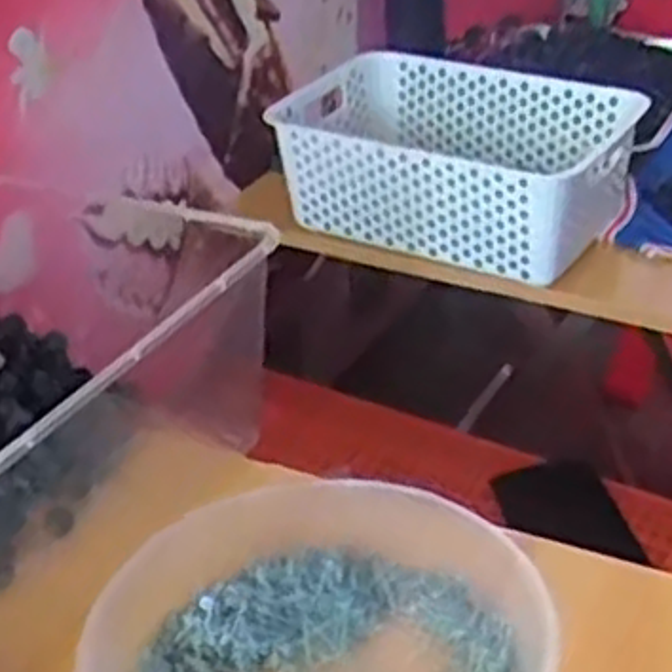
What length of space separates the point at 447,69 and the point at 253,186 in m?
0.223

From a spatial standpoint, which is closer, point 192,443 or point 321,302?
point 192,443

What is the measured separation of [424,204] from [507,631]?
1.594ft

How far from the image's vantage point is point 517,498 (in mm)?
1041

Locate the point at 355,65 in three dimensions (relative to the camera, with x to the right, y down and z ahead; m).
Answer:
(0.021, -0.272, 1.148)

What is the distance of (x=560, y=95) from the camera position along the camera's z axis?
105.9 cm

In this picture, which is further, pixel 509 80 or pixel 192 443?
pixel 509 80

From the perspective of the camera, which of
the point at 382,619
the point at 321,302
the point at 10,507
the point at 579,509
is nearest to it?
the point at 382,619

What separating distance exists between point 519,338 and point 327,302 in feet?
0.896

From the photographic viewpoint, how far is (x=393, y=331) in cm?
162.9

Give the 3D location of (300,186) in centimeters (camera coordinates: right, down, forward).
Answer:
(-3.1, -13.6, 104.2)

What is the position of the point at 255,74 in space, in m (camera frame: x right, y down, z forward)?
(-0.079, -0.257, 1.133)

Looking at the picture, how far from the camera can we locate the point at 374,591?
608mm

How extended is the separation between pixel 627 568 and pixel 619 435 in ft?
3.025

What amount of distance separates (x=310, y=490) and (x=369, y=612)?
0.254 ft

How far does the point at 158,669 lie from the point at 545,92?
0.696m

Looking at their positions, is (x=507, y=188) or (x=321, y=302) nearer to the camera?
(x=507, y=188)

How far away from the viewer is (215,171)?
1.106m

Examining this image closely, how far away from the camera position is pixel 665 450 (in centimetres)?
151.6

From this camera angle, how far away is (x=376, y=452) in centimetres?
110.8

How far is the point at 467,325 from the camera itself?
157.6 centimetres

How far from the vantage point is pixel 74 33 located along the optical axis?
0.890 m

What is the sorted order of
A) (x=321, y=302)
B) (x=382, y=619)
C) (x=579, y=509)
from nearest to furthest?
1. (x=382, y=619)
2. (x=579, y=509)
3. (x=321, y=302)
